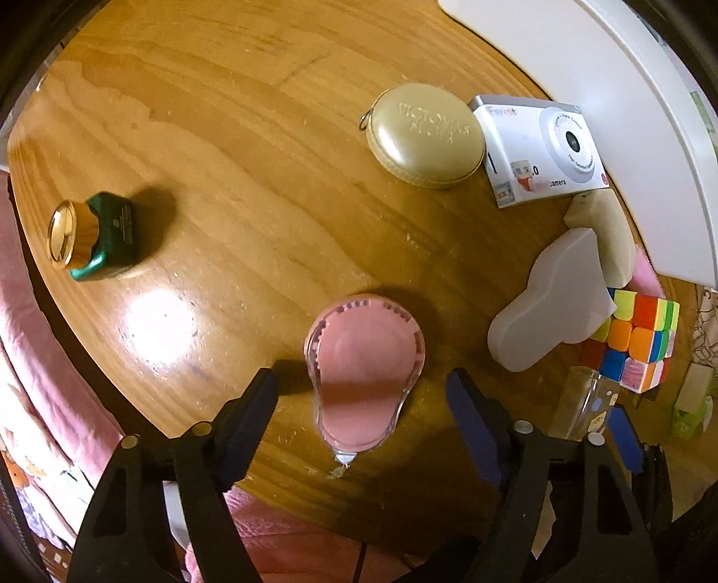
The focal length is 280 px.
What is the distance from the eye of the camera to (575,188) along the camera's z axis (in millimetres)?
91

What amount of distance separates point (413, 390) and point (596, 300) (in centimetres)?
10.5

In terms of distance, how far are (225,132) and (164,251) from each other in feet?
0.194

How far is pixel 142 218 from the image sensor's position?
3.72 inches

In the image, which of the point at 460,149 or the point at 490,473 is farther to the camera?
the point at 460,149

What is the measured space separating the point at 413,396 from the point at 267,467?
80 mm

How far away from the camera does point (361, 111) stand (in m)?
0.100

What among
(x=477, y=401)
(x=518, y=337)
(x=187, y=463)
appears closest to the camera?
(x=187, y=463)

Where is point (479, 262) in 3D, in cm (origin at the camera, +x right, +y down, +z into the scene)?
(5.2, -1.6, 11.1)

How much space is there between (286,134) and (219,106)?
0.041 metres

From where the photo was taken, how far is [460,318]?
0.113m

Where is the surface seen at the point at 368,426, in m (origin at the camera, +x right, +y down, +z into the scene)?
(0.003, 0.051, 0.102)

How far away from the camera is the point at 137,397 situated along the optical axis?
10.3 cm

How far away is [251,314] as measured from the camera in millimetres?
105

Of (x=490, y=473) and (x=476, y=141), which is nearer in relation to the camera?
(x=490, y=473)

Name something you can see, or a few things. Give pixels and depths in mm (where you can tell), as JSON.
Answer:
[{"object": "gold cap", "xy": [94, 238]}, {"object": "round wooden table", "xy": [234, 135], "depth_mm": 96}, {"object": "gold oval case", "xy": [426, 135], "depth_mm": 87}]

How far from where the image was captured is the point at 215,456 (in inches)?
2.40

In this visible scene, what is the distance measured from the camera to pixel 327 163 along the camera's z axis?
0.332 ft
